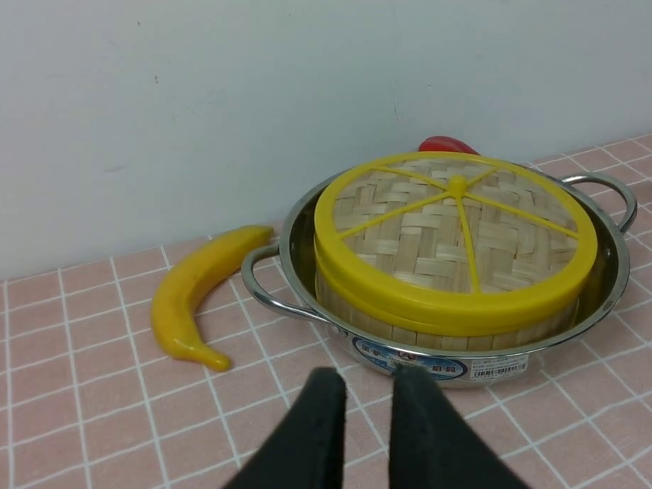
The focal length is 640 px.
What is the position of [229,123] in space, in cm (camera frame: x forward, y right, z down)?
(60.5, -9.0, -11.4)

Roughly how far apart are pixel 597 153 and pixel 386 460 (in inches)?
20.12

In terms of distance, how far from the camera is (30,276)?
623 mm

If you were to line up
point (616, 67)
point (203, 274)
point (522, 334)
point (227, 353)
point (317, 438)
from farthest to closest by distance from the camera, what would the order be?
point (616, 67) > point (203, 274) > point (227, 353) > point (522, 334) > point (317, 438)

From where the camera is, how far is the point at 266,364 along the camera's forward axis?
50.7 cm

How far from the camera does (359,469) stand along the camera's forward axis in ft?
1.40

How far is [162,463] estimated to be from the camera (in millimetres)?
440

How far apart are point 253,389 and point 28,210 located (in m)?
0.28

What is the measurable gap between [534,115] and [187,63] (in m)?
0.39

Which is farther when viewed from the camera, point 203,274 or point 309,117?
point 309,117

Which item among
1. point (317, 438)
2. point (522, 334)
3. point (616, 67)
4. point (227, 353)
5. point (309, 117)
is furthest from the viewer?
point (616, 67)

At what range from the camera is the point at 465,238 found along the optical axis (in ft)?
1.53

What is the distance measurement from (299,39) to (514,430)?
0.38 metres

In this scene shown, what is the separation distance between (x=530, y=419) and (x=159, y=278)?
350 mm

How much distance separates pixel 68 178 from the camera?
0.58 metres

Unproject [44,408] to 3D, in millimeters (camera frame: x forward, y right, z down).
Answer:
(484, -209, 122)

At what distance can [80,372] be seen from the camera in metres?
0.51

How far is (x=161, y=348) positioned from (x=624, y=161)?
566 millimetres

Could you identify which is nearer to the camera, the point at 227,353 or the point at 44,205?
the point at 227,353

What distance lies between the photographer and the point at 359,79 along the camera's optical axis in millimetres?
623

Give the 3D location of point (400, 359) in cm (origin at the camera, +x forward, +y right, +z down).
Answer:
(43.4, 5.1, 7.9)

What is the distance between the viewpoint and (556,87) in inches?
27.87

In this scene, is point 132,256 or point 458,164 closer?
point 458,164
